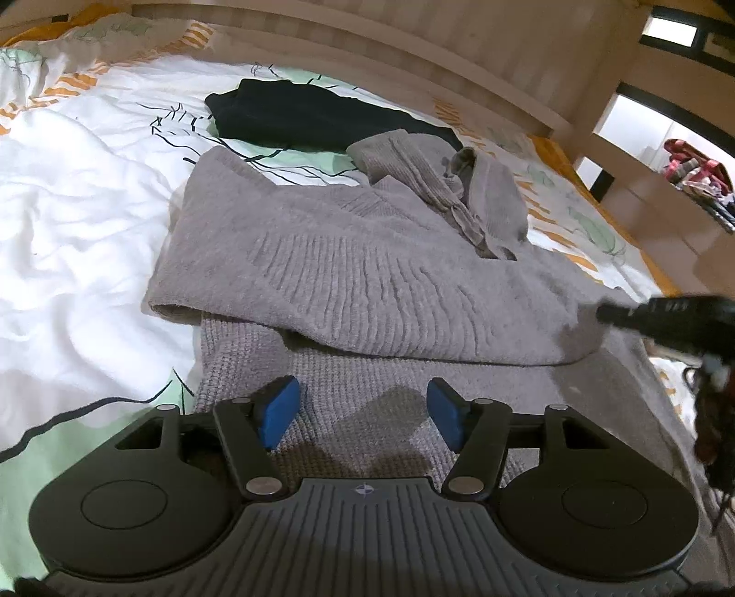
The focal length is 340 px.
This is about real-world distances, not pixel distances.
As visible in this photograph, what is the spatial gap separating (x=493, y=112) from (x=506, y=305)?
45.35 inches

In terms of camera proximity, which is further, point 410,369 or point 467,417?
point 410,369

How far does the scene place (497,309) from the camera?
216 mm

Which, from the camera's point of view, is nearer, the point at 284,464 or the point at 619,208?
the point at 284,464

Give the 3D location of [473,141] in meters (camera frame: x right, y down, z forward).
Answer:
(0.283, -0.426, 0.771)

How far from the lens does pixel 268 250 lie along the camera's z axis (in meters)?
0.17

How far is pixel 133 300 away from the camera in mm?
137

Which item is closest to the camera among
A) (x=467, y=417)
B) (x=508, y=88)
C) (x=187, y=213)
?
(x=467, y=417)

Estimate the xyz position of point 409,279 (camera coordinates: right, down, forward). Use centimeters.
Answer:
(2.8, -1.7, 20.2)

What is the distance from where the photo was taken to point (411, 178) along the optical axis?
1.021ft

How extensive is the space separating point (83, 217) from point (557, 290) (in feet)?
1.21

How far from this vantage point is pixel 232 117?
1.091 ft

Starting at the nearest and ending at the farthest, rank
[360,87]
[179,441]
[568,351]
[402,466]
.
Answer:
[179,441] < [402,466] < [568,351] < [360,87]

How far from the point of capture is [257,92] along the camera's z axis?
1.365ft

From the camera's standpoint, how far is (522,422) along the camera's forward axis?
0.09 meters

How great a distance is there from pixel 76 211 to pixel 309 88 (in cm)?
43.3

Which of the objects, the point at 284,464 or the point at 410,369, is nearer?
the point at 284,464

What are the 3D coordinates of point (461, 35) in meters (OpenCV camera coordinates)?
(0.342, -0.944, 0.872)

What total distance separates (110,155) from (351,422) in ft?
0.91

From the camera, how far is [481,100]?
1.03m

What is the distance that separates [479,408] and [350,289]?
0.331ft

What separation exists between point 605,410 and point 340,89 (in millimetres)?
727

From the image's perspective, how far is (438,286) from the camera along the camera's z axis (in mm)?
206
